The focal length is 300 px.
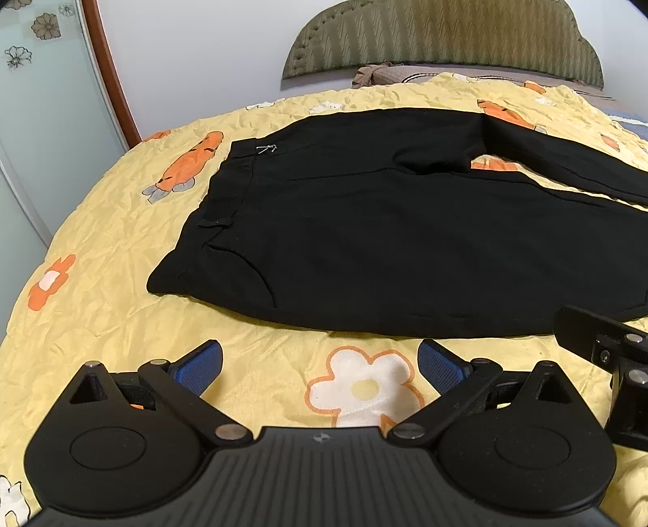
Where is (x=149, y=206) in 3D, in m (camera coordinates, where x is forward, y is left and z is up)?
(0.391, 0.256, 0.100)

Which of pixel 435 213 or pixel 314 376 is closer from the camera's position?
pixel 314 376

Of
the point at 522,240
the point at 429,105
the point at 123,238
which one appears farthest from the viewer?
the point at 429,105

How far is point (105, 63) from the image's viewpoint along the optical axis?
851 mm

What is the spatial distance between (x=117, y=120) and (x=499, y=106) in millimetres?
1484

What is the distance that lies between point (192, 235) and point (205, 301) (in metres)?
0.09

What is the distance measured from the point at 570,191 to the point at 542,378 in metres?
0.33

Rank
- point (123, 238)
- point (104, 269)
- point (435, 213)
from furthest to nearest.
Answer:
point (123, 238) > point (104, 269) > point (435, 213)

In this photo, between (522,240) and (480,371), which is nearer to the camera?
(480,371)

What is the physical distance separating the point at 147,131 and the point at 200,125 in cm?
83.7

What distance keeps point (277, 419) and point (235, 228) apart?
19.0 cm

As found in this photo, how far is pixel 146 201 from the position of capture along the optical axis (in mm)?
404

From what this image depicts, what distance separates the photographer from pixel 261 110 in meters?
0.63

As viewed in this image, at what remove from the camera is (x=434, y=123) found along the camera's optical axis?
15.56 inches

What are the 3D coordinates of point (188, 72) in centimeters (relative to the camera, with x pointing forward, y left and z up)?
(103.1, 59.4, 88.6)

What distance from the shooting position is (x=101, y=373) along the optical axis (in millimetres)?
79

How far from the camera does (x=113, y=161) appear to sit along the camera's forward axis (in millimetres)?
1036

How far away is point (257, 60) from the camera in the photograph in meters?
1.04

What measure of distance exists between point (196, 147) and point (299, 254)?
16.65 inches

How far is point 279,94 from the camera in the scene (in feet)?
3.82

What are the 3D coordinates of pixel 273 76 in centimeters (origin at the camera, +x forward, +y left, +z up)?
(110.3, 21.4, 84.6)

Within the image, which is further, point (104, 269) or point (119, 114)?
point (119, 114)

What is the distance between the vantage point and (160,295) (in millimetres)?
263
